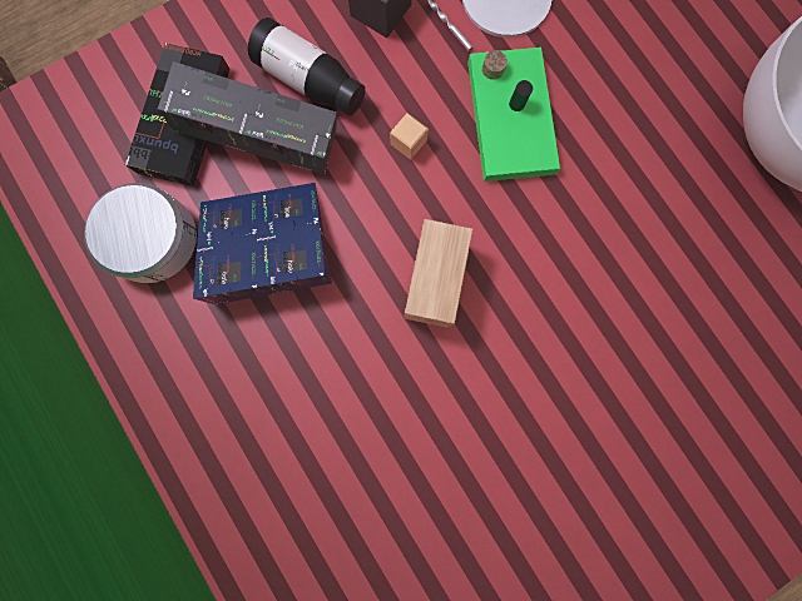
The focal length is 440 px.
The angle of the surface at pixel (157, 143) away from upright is 90 degrees.
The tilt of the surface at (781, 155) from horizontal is 83 degrees.
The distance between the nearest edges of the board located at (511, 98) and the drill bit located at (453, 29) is 1 cm.
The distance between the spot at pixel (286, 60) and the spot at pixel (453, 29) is 17 cm.
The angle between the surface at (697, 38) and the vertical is 90 degrees.
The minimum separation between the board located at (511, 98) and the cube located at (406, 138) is 5 cm.
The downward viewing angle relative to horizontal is 83 degrees.
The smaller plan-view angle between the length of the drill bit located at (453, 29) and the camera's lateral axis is 53 degrees.
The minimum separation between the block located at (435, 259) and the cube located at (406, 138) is 7 cm.
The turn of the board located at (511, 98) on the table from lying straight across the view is 84 degrees.
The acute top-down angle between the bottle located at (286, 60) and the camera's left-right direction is 34 degrees.
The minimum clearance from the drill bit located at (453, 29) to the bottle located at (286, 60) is 11 cm.
